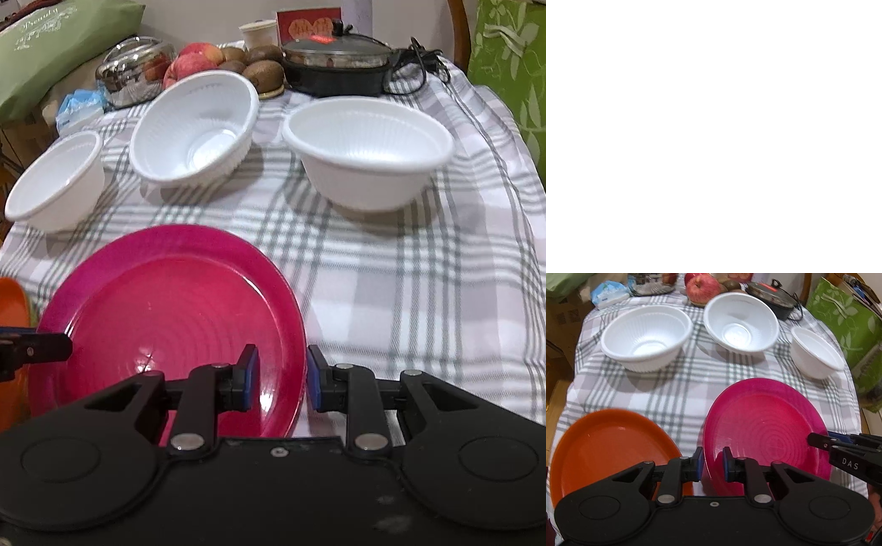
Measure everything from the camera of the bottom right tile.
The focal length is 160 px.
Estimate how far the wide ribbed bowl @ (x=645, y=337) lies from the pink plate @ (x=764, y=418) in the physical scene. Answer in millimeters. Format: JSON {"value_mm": 234}
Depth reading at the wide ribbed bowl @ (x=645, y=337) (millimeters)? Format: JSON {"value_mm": 249}
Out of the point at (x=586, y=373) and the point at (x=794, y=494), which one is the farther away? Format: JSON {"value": "point at (x=586, y=373)"}
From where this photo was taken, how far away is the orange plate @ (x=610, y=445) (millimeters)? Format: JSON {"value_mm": 168}
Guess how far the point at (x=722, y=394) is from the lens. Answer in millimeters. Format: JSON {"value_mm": 190}
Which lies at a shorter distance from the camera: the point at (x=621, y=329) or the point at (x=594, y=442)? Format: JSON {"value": "point at (x=594, y=442)"}
